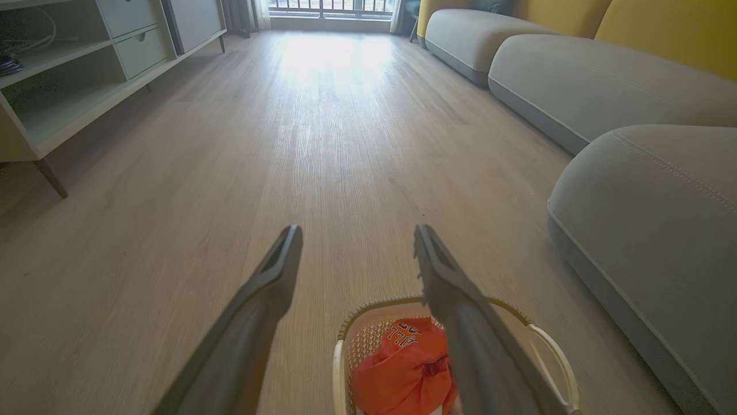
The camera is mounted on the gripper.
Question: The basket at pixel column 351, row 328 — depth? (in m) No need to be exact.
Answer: 0.43 m or so.

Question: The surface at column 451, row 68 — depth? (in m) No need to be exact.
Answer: 2.13 m or so.

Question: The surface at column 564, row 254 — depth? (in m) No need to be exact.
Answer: 0.67 m or so.

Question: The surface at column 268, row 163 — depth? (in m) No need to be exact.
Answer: 1.01 m or so.

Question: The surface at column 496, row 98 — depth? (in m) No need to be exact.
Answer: 1.64 m or so.

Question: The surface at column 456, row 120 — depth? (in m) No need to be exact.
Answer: 1.38 m or so.

